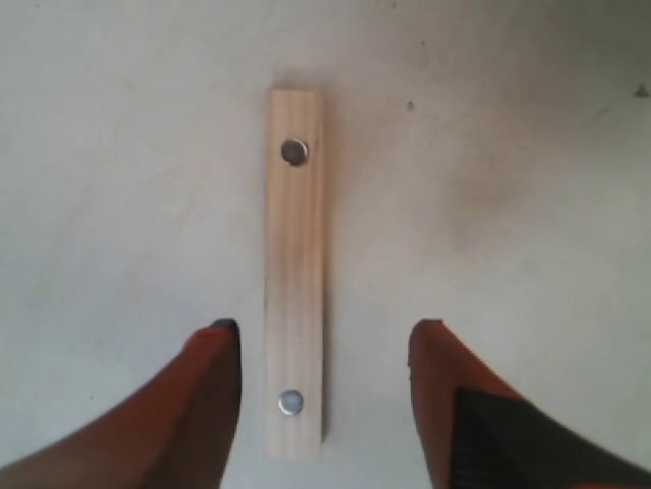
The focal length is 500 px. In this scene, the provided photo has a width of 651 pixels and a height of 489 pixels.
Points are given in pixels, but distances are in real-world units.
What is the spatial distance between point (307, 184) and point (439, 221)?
0.043 m

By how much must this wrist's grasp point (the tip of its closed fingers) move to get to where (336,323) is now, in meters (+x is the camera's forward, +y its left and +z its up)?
(0.037, -0.002, 0.000)

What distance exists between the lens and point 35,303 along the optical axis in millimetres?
152

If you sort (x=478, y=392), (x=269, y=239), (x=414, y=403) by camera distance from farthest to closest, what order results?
1. (x=269, y=239)
2. (x=414, y=403)
3. (x=478, y=392)

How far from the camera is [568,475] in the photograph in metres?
0.062

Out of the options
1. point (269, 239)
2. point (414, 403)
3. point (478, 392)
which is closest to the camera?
point (478, 392)

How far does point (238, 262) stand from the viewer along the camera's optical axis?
0.508 ft

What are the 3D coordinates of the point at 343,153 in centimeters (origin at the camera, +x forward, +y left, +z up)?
(15.4, -0.6, 2.1)

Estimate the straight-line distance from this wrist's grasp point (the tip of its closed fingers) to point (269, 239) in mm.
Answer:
45

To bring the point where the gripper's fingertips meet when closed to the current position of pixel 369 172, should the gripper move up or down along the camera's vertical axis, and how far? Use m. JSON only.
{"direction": "up", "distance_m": 0.047}

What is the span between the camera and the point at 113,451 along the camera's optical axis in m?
0.066

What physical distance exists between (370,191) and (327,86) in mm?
35

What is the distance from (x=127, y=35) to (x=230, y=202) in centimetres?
5.7

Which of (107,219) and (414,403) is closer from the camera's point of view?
(414,403)

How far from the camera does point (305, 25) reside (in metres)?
0.152

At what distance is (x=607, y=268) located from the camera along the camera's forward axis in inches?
6.27

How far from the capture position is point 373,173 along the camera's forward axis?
15.5 centimetres

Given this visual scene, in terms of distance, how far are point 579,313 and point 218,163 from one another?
122 mm

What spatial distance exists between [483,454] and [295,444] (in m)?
0.094

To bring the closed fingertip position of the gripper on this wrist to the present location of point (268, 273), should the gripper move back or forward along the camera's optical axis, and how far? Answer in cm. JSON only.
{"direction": "forward", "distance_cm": 3.2}

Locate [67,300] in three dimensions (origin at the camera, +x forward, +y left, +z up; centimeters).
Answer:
(15.3, 7.7, -2.4)

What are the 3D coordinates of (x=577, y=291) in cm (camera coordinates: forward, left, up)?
(15.9, -8.0, -2.2)

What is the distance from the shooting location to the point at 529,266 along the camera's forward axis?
15.8 cm

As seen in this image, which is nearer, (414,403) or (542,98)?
(414,403)

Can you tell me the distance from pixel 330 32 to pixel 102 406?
0.439ft

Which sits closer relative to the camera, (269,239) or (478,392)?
(478,392)

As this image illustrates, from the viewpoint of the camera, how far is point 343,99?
0.154m
